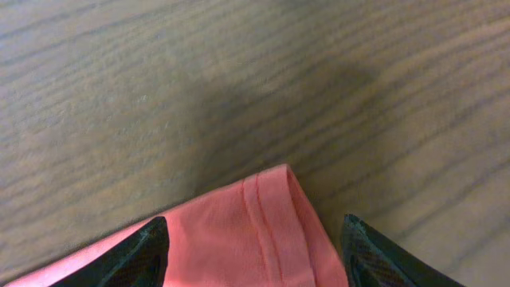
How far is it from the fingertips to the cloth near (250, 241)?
1.4 cm
